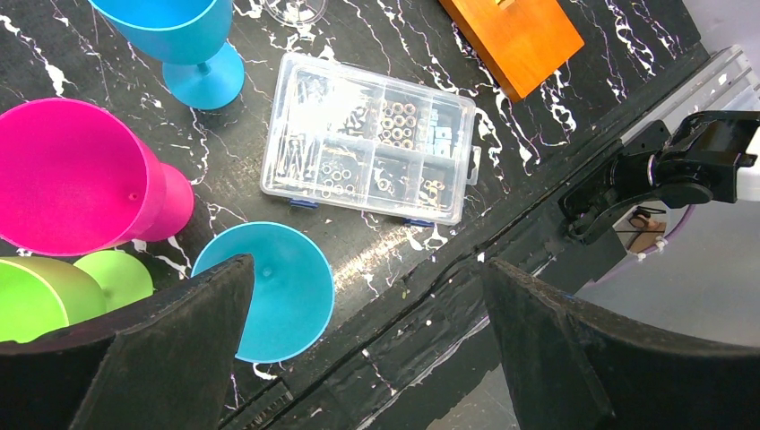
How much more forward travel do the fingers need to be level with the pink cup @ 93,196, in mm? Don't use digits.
One hundred ten millimetres
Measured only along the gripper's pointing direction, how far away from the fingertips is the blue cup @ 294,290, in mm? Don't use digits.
Fifty-six millimetres
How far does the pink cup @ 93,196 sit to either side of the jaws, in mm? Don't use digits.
Left: two hundred three millimetres
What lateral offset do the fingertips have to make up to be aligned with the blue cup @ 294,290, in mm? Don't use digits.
Left: fifty-four millimetres
